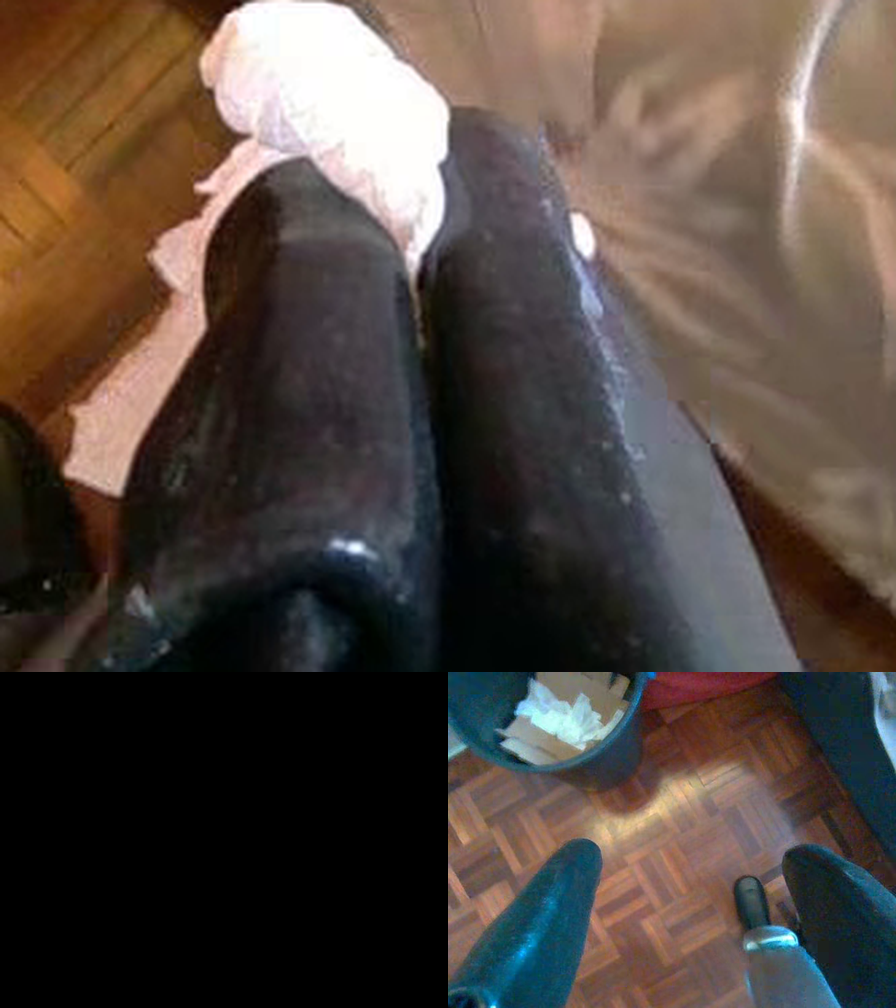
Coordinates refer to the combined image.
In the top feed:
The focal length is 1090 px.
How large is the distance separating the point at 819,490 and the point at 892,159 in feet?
0.688

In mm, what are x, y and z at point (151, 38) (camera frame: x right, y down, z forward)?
(-188, -188, 659)

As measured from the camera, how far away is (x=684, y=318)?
1.265ft

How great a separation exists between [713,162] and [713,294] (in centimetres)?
7.5

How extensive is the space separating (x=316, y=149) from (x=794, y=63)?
0.677 feet

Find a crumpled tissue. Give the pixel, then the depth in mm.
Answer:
(318, 103), 77 mm

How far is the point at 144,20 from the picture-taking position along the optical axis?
0.658 meters

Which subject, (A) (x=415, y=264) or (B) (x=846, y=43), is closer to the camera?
(A) (x=415, y=264)

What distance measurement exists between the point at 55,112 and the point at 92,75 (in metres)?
0.033

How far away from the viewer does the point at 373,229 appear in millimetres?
69

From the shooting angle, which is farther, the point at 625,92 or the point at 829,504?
the point at 829,504

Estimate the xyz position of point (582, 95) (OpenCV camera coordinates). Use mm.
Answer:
(34, -63, 281)

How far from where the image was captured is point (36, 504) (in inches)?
25.53

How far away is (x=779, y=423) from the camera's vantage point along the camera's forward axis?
1.349 ft

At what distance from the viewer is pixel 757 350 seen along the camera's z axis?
1.180ft

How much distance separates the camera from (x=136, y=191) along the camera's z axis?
664 millimetres

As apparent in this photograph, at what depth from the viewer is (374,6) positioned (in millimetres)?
322
